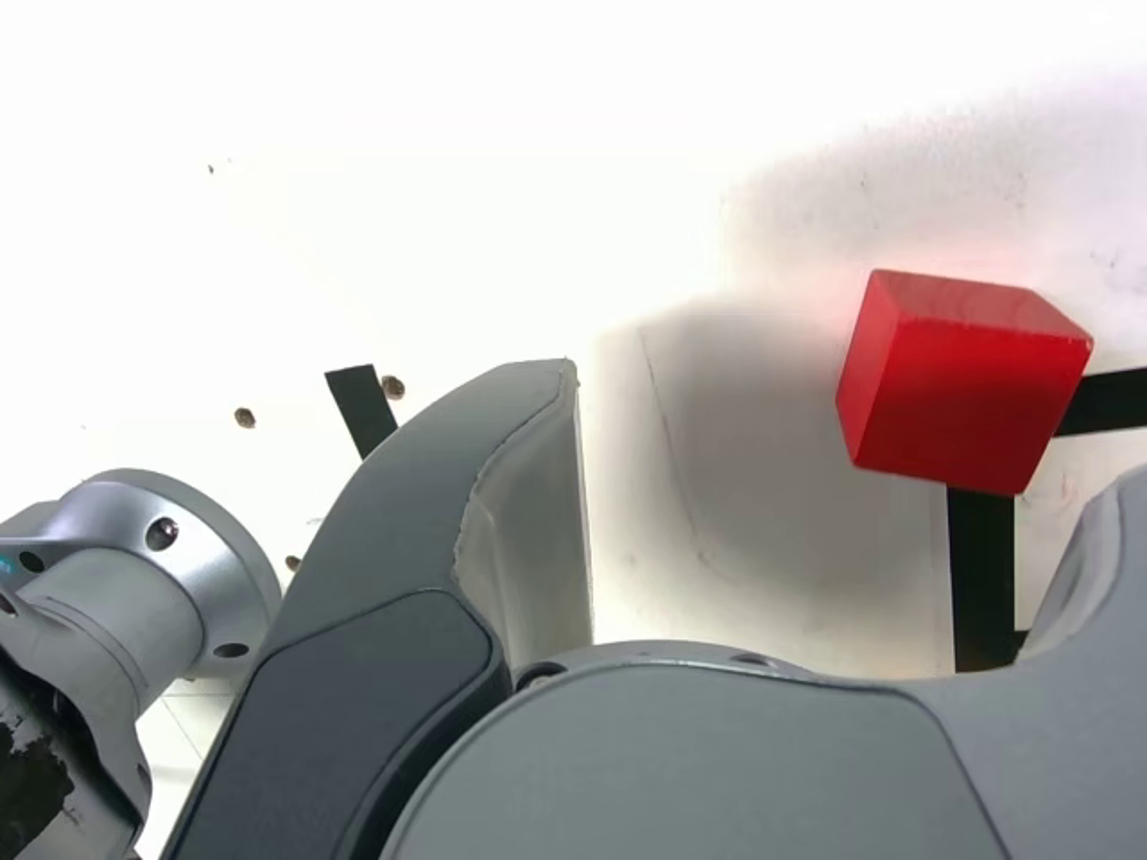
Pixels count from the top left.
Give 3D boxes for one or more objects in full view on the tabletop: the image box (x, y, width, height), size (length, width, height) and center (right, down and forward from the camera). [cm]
- red cube: [837, 271, 254, 223], [4.2, 4.1, 3.9], [9.2, -1.5, 17.6] cm

